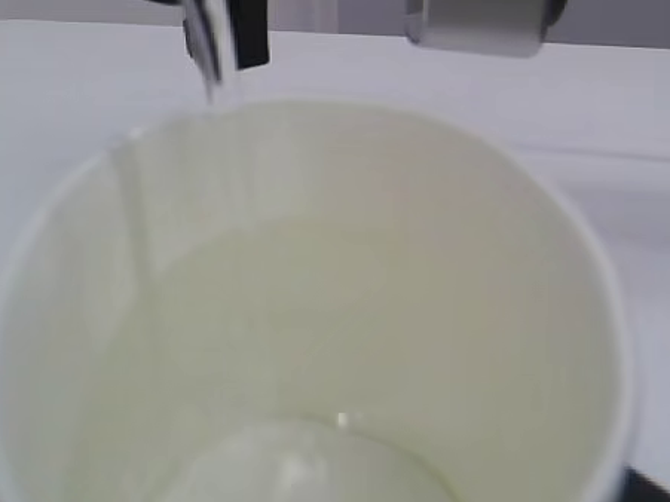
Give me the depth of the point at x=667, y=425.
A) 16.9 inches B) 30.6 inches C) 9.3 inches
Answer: C) 9.3 inches
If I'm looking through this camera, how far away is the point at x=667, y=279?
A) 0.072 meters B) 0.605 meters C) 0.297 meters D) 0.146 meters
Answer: C) 0.297 meters
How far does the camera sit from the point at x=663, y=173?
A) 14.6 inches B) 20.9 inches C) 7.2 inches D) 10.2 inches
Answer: A) 14.6 inches
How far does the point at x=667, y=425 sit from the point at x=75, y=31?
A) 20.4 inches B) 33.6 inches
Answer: A) 20.4 inches
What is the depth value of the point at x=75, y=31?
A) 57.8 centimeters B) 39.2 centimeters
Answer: A) 57.8 centimeters
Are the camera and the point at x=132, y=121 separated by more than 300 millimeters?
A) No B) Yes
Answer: B) Yes
